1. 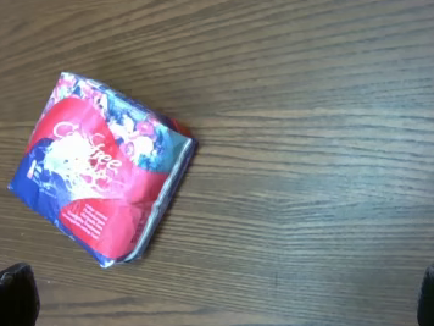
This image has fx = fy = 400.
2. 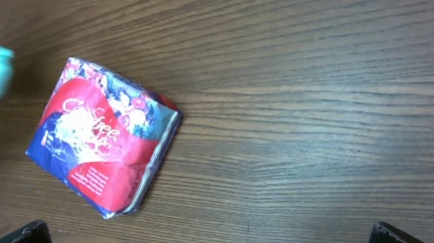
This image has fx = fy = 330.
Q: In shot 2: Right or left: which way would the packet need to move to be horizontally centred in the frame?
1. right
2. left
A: 1.
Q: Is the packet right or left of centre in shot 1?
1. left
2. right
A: 1.
